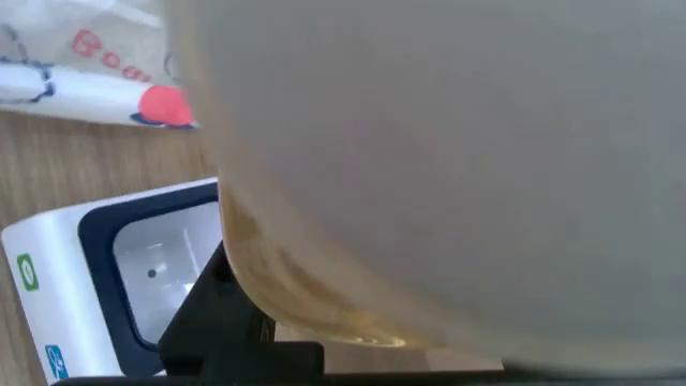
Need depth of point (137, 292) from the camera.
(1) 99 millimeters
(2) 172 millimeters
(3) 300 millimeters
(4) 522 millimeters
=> 2
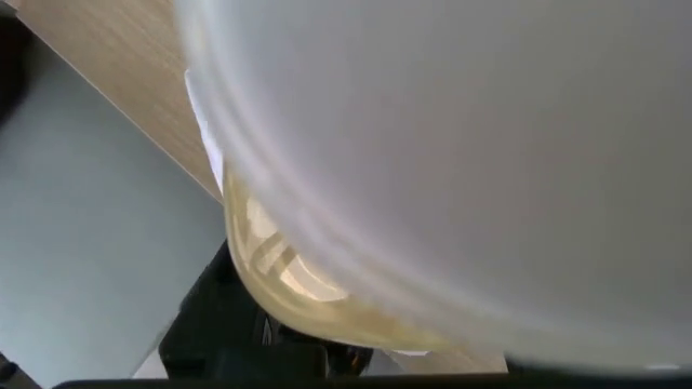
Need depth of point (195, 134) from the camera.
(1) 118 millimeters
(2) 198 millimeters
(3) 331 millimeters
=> 3
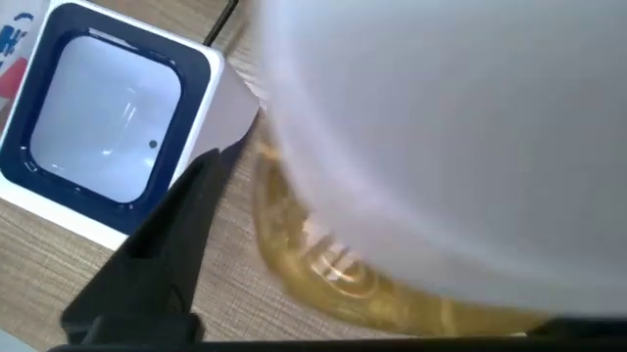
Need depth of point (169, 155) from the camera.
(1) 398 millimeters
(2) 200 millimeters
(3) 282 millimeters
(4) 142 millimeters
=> 4
